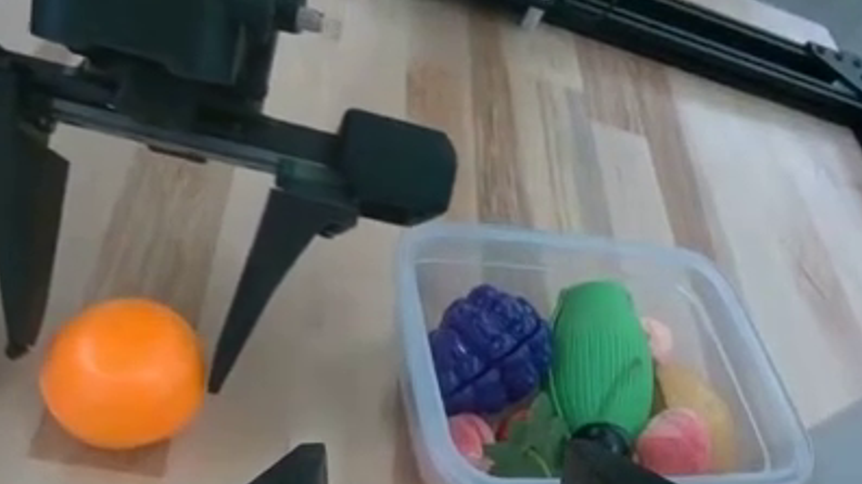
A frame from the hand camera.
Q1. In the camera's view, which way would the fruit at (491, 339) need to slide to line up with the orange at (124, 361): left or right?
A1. Left.

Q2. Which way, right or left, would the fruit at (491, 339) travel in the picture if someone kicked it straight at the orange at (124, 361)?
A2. Left.

